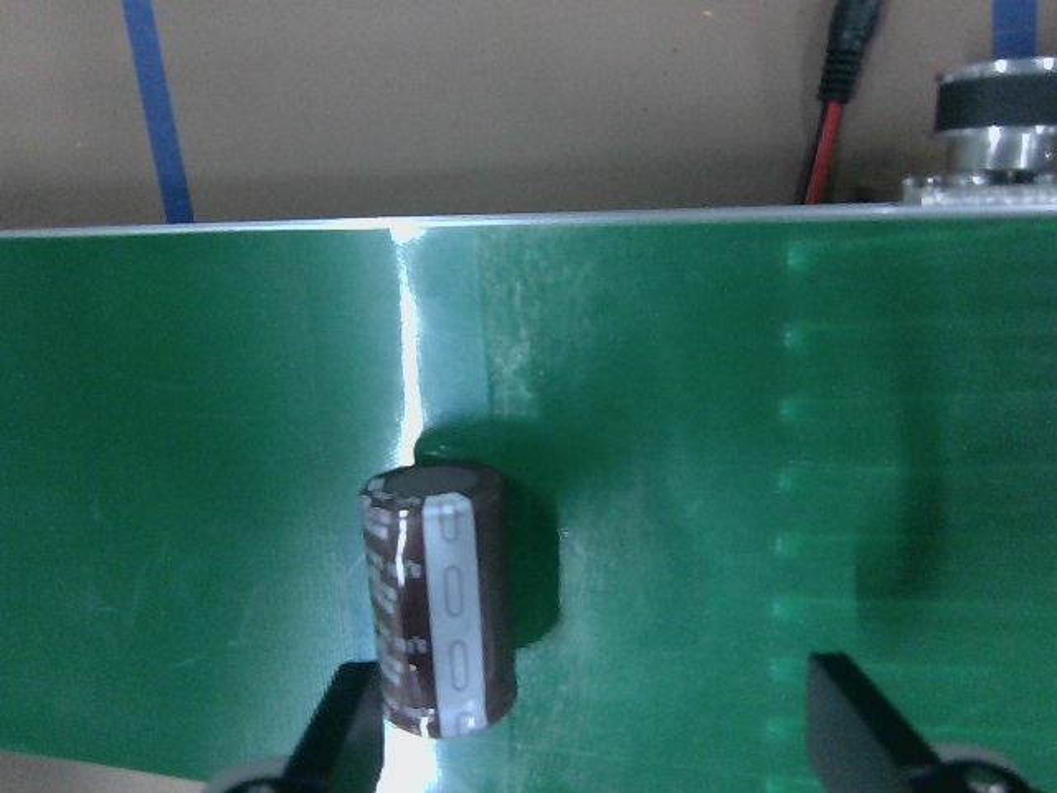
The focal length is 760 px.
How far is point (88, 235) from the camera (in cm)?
18.1
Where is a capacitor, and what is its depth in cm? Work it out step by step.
Pixel: (435, 537)
Edge pixels: (429, 466), (451, 736)
Size in pixels = sqrt((451 - 429)^2 + (736 - 466)^2) = 271 px
Physical size: about 5.7 cm
Distance = focal length * physical size / size in pixels = 760 * 5.7 / 271 = 16.0 cm
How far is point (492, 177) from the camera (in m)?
0.225
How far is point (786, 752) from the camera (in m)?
0.173
